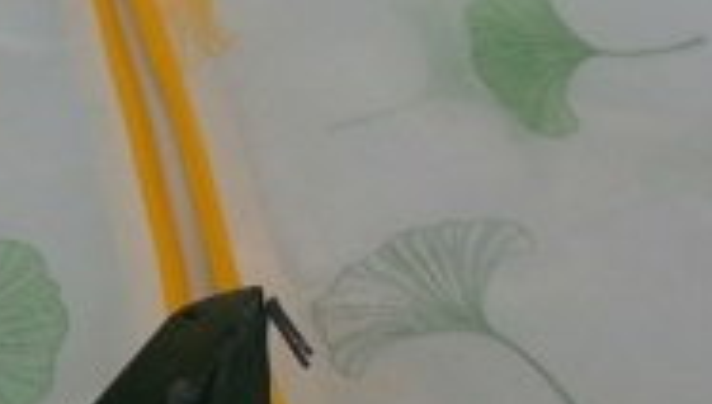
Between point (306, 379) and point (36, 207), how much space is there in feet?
0.270

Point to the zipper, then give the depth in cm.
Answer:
(188, 207), 20.5 cm

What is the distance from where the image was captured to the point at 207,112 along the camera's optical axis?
0.716ft

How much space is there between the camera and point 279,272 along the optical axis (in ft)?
0.632

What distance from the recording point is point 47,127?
0.223m

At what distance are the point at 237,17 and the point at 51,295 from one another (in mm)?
88

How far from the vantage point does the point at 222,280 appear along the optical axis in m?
0.193

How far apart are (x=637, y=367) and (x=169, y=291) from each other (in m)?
0.107

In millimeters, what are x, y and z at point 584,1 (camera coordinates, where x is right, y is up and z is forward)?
(62, 53, 225)

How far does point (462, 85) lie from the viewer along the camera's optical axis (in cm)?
21.4

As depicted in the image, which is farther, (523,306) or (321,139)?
(321,139)

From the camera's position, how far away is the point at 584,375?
172mm

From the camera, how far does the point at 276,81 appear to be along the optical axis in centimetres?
22.1

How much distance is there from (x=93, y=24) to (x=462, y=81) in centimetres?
10.2

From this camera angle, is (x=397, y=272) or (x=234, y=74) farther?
(x=234, y=74)

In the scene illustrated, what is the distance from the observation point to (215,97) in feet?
0.723

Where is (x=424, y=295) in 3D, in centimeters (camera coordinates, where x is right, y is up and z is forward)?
(1.6, -2.1, 18.5)
